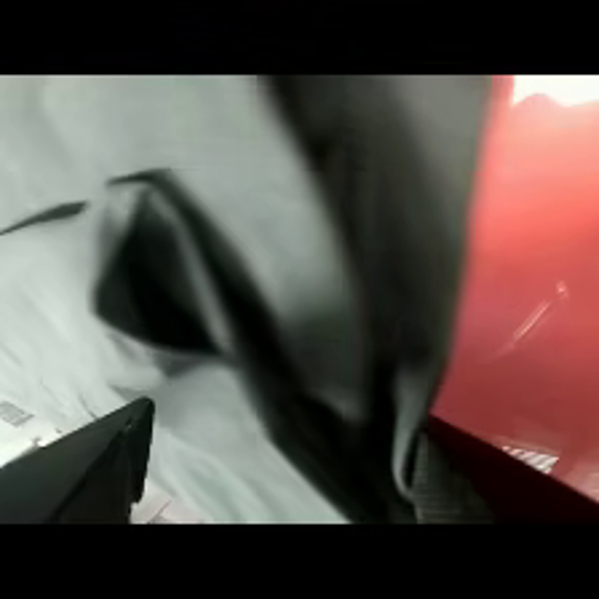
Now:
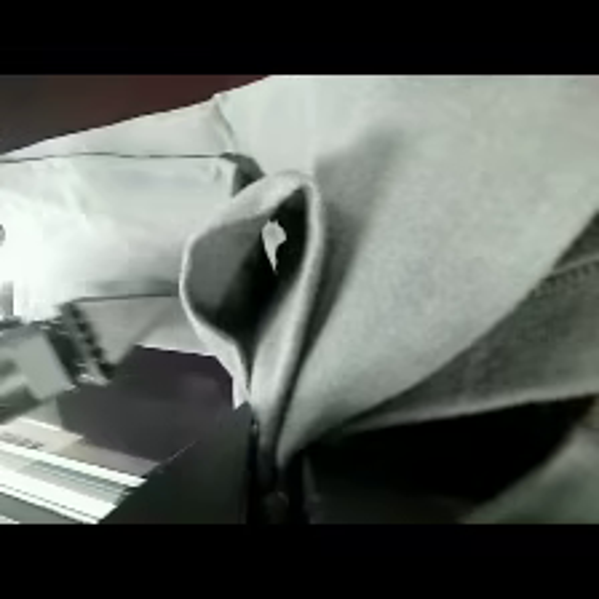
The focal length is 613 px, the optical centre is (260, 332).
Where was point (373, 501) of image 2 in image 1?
on the gripper
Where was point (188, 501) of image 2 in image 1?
on the gripper
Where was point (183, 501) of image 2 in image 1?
on the gripper
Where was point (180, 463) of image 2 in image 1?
on the gripper
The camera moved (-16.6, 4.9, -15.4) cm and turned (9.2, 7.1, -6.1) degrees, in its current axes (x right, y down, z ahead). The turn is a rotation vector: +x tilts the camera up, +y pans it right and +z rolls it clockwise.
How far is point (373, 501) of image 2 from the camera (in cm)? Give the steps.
In image 1: it moves with the camera, so can't triangulate
Depth: about 10.7 cm
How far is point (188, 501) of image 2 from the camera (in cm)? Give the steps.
In image 1: it moves with the camera, so can't triangulate
Depth: about 10.5 cm
